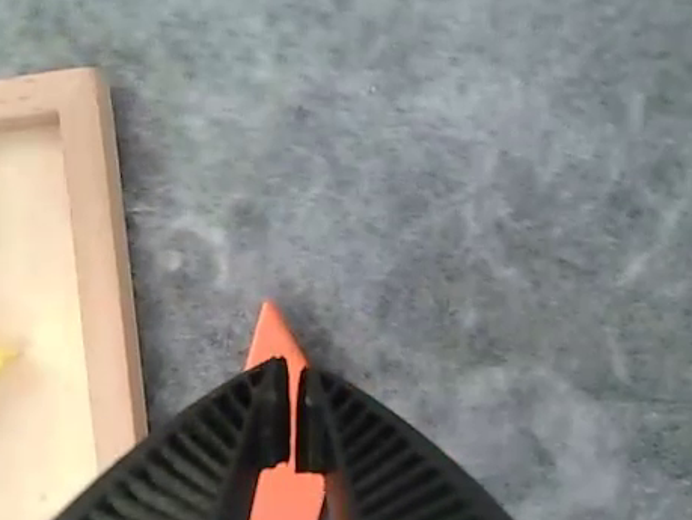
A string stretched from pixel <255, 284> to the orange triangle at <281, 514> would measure 5.4 centimetres.
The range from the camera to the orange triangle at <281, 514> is 15.4 centimetres.
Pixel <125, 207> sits 16.5 centimetres from the camera.
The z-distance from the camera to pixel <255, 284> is 16.4 centimetres.
